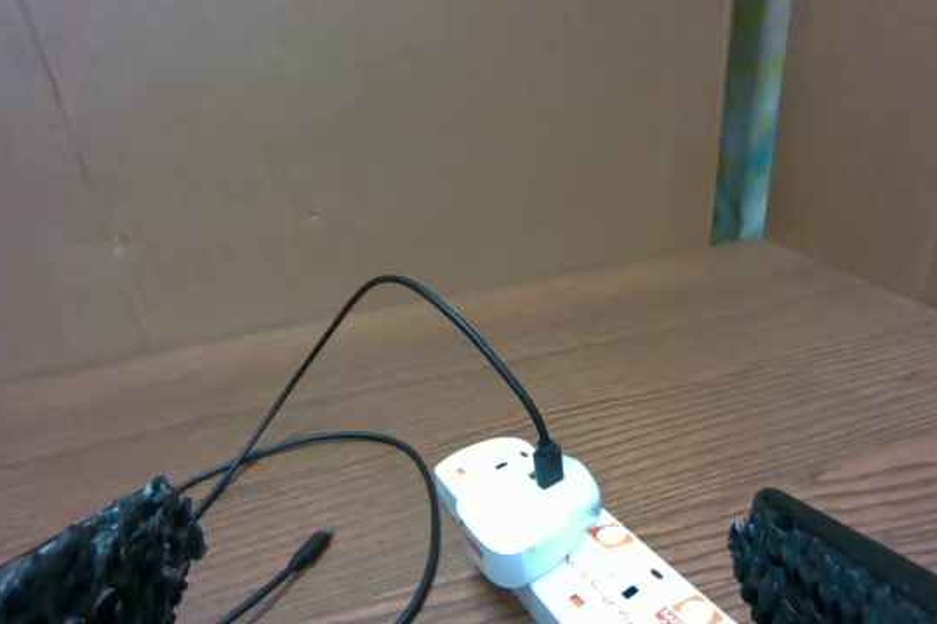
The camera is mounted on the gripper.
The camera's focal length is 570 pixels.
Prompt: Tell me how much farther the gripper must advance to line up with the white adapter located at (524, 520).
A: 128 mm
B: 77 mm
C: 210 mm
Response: A: 128 mm

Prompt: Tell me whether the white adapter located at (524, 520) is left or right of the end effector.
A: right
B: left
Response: A: right

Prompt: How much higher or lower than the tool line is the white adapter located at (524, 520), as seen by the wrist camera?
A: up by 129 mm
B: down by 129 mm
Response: B: down by 129 mm

